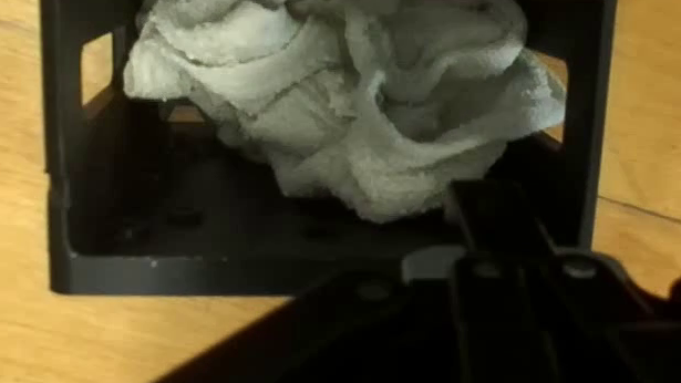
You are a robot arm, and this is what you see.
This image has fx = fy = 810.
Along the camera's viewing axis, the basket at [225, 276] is 20.6 centimeters out.
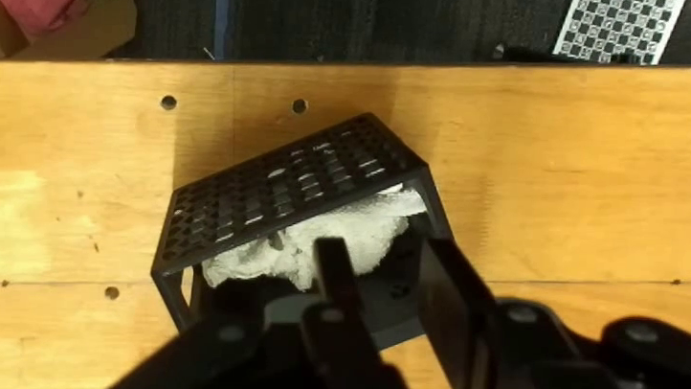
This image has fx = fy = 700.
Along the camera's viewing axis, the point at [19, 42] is 111.8 centimeters out.
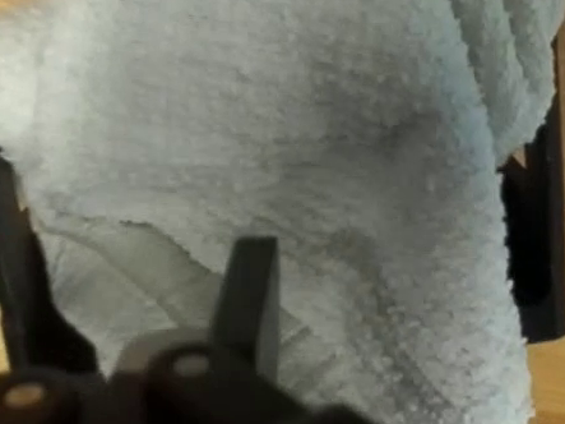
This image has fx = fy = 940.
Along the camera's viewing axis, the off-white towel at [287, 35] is 17.8 centimeters out.
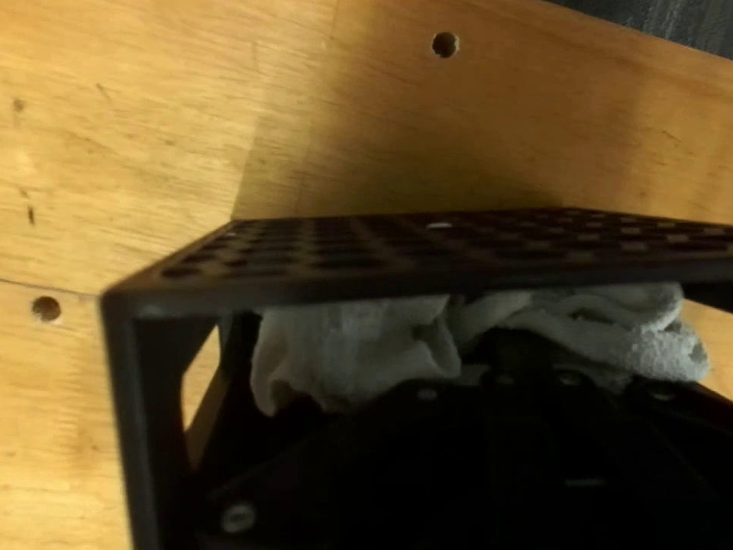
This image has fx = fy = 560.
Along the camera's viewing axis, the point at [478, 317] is 15.5 centimeters out.
